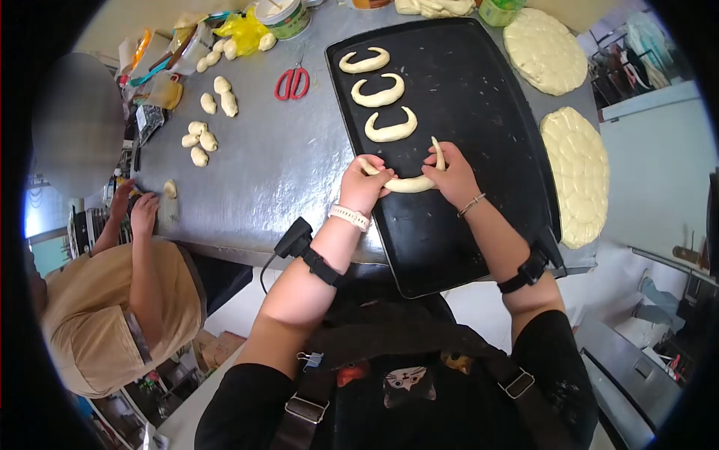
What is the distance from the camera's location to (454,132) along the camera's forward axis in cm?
43.5

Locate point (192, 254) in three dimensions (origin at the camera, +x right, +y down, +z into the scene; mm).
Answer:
(-557, 91, 537)

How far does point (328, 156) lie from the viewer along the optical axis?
46.9 cm

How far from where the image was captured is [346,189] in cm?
35.9

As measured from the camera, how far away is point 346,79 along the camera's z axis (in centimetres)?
43.1

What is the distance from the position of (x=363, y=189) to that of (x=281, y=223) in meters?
0.259

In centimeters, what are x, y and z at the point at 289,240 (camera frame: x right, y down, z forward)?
(-13.1, 2.3, 33.5)

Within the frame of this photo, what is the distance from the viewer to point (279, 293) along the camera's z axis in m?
0.303

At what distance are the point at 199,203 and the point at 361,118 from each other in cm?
51.4

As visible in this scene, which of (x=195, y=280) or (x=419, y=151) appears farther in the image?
(x=195, y=280)

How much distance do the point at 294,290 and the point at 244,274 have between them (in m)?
0.617

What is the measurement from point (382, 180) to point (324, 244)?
0.136 m

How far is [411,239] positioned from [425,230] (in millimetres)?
33

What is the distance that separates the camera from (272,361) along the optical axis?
0.239 meters

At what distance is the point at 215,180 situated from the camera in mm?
511

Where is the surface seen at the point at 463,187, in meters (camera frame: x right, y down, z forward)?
(0.139, -0.060, 0.347)

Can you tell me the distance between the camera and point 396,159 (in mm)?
452

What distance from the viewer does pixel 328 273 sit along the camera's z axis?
0.324m

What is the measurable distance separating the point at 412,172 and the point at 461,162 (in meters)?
0.123
